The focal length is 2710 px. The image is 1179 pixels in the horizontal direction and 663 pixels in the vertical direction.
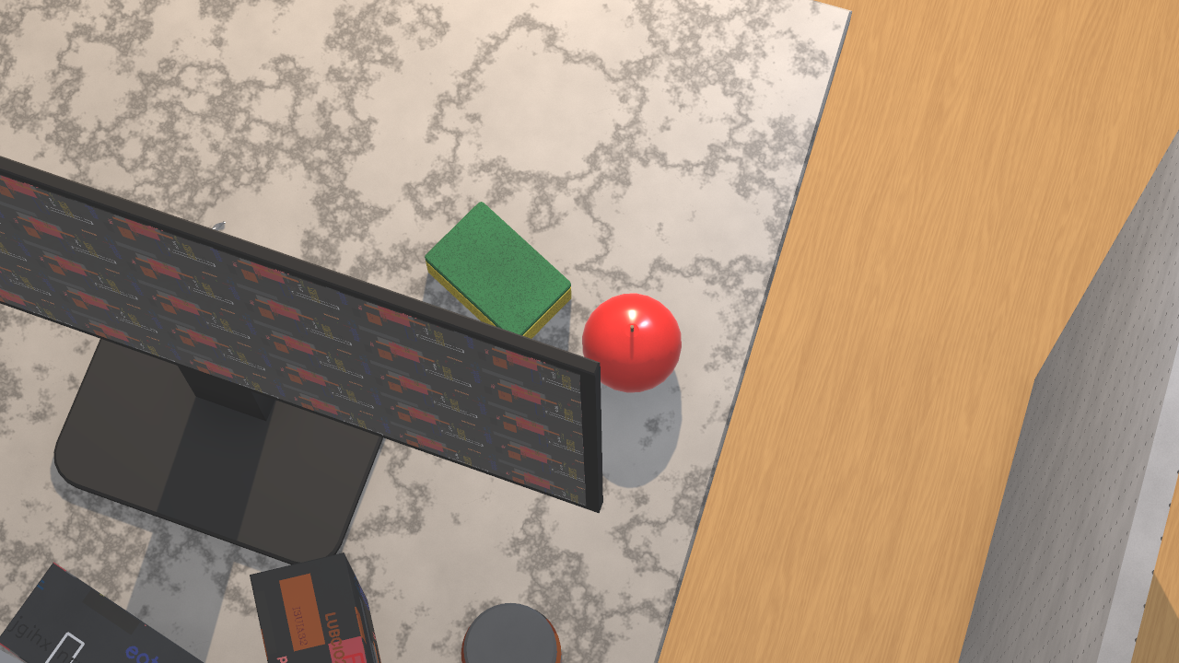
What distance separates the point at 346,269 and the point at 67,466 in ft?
0.81

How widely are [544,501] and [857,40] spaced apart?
3.689ft

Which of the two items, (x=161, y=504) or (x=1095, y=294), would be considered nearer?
(x=161, y=504)

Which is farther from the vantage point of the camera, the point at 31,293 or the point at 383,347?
the point at 31,293

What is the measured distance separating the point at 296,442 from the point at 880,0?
3.962ft

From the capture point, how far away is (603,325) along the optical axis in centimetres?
192.0

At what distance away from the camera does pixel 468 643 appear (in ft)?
5.89

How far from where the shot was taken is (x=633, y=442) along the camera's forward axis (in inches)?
77.15

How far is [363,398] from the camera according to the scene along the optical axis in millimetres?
1717

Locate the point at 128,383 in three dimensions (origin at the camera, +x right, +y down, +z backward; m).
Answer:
(-0.334, 0.038, -1.965)

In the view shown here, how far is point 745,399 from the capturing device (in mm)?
2825

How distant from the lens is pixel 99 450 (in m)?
1.95

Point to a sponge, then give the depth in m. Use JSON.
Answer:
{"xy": [497, 273], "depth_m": 1.958}

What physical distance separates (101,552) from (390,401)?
1.150 feet

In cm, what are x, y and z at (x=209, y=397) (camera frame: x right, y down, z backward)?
(-27.3, 4.7, -194.6)

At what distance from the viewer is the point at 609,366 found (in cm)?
191.9

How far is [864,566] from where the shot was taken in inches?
109.25

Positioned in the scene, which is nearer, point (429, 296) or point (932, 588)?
point (429, 296)
